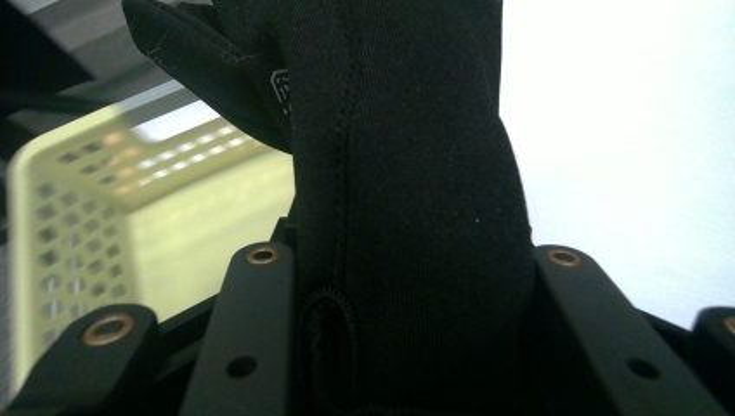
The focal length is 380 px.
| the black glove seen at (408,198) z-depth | 2.8 in. |
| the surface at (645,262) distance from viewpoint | 9.2 in. |
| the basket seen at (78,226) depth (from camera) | 9.4 in. |
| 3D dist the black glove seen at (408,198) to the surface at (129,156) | 9.8 in. |
